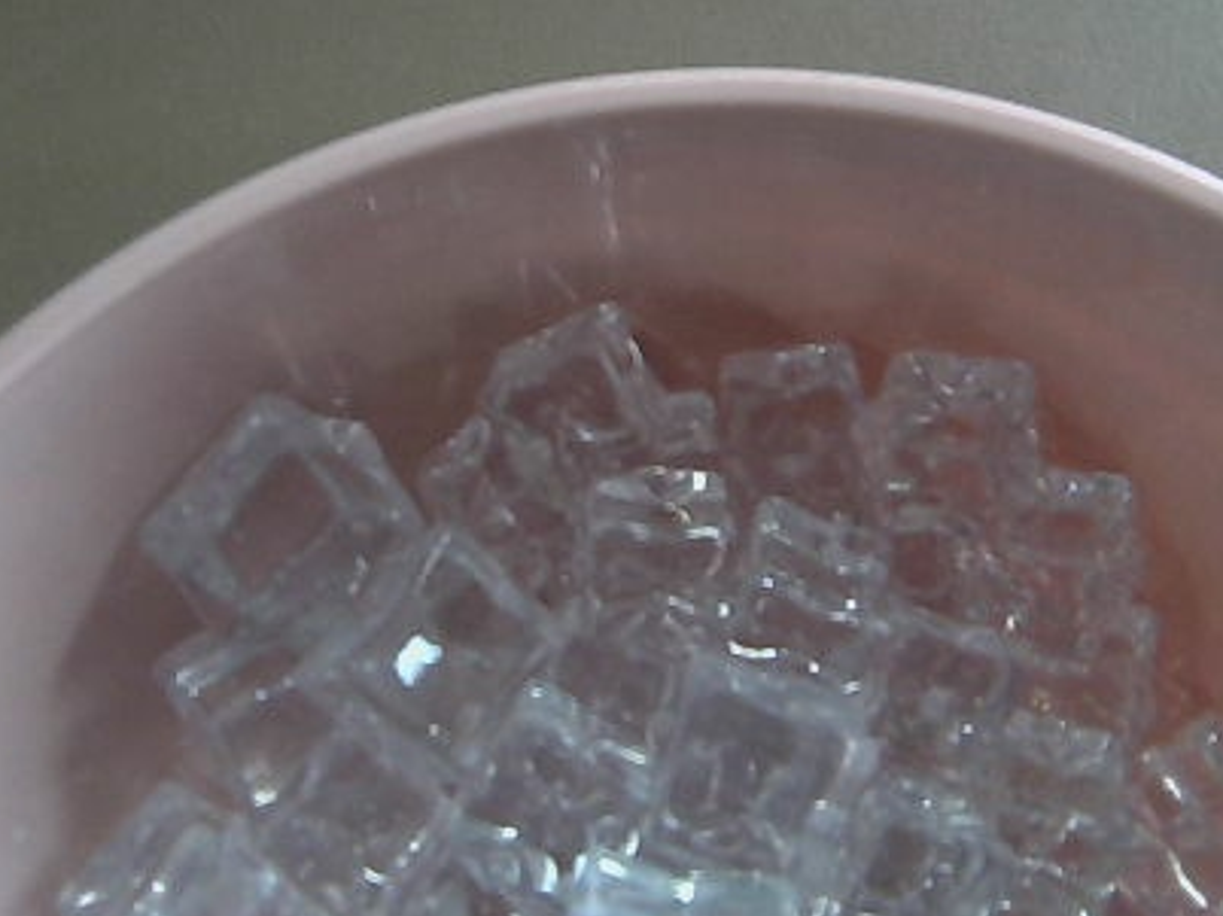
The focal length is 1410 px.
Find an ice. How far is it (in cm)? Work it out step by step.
Pixel: (275, 534)
Edge pixels: (203, 617), (367, 429)
Size in pixels = √((367 − 203)² + (617 − 429)²) = 249 px
Actual size ≈ 3.2 cm
Distance from the camera = focal length × actual size / size in pixels = 1410 × 3.2 / 249 = 18.1 cm
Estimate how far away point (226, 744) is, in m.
0.182
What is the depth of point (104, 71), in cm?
22.8
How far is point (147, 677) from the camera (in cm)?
18.3
